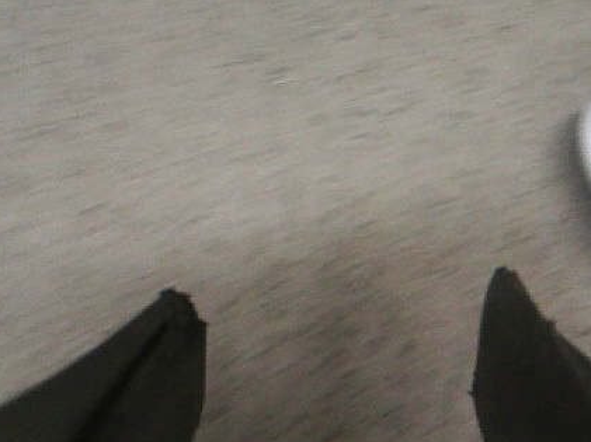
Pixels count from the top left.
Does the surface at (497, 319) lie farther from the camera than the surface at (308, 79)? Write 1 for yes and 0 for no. 0
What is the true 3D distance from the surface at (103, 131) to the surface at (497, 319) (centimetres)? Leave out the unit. 18.6
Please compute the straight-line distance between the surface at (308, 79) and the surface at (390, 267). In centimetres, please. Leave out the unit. 8.1
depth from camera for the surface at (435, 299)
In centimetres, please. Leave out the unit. 23.8
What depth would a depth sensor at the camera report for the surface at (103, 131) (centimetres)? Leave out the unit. 26.0
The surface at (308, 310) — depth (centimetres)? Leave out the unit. 23.8
